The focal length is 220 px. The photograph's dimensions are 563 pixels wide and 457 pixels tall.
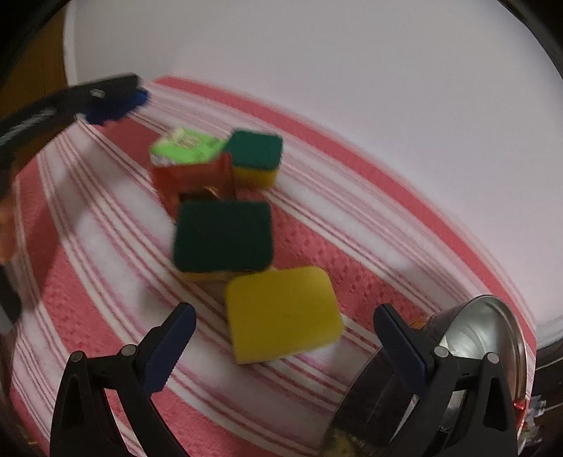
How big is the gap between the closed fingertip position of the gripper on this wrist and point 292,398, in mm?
96

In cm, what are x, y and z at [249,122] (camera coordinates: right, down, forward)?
(-5.0, -17.6, 29.1)

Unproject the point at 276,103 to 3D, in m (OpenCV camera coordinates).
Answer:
(-0.011, -0.247, 0.339)

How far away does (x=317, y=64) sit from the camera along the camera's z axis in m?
0.26

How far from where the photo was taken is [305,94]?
0.31 metres

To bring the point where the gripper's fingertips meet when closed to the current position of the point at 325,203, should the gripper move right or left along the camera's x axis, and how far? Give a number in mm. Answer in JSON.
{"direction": "right", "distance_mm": 47}

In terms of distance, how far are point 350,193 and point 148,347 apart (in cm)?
25.5

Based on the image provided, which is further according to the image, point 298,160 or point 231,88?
point 231,88

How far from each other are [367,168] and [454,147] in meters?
0.15

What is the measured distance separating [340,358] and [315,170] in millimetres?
216

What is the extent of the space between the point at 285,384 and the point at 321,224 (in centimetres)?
15.8

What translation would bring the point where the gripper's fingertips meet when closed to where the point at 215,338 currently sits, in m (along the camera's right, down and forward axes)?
(-0.056, 0.044, 0.029)

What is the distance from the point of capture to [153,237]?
0.19 metres

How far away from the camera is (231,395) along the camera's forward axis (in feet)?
0.45

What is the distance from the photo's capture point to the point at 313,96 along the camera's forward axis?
0.31 meters

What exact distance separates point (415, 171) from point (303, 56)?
0.27m

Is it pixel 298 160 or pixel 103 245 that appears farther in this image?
pixel 298 160

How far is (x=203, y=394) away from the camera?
0.436 ft

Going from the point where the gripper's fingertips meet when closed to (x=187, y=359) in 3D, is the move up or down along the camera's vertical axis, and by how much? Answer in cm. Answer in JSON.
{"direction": "down", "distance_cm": 6.1}

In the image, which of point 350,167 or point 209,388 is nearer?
point 209,388

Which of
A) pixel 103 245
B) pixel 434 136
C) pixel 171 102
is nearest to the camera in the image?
pixel 103 245

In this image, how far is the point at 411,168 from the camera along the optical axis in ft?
0.99

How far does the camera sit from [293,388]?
0.488ft

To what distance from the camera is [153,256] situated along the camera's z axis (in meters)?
0.18

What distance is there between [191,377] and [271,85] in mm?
443

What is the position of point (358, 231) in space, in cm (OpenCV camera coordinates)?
(8.3, -0.8, 22.9)

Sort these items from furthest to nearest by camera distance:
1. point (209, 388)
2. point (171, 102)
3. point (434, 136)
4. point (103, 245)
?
1. point (171, 102)
2. point (434, 136)
3. point (103, 245)
4. point (209, 388)
